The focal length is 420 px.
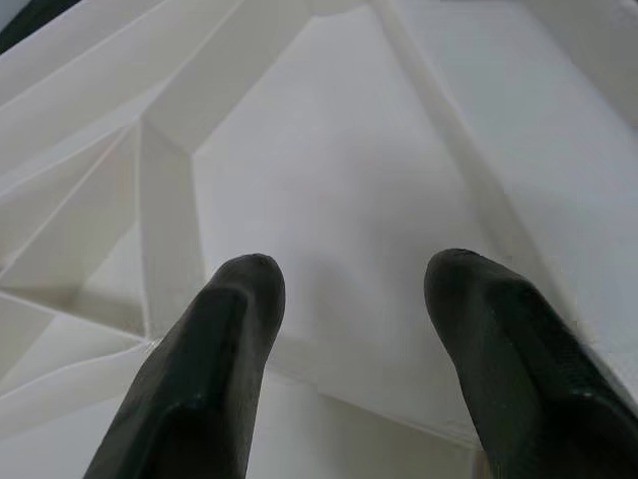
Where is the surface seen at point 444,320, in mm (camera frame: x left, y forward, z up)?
(-28, 91, -18)

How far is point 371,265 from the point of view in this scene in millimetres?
141

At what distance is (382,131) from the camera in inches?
6.47

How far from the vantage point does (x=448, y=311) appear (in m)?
0.089

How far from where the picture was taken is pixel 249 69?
0.667ft

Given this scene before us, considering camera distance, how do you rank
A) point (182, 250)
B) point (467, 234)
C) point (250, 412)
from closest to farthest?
point (250, 412)
point (467, 234)
point (182, 250)

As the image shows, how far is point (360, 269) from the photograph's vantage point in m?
0.142

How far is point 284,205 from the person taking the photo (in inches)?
6.78

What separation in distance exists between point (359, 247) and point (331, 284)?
0.017 m

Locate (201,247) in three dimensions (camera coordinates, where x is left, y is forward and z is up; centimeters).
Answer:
(5.2, 18.1, -0.3)

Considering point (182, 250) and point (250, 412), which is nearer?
point (250, 412)

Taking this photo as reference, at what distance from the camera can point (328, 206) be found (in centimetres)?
16.1

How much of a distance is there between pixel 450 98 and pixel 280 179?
0.251ft

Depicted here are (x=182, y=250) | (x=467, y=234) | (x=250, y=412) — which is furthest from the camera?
(x=182, y=250)

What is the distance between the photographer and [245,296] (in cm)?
7.5

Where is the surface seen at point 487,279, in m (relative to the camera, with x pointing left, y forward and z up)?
(-0.032, 0.077, -0.008)

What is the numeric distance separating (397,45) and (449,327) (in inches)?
5.31

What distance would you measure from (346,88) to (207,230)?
89 mm

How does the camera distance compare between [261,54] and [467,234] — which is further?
[261,54]

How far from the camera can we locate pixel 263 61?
204 mm

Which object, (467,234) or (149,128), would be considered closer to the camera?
(467,234)

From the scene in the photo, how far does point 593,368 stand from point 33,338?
0.231 m

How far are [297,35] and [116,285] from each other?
0.152 m
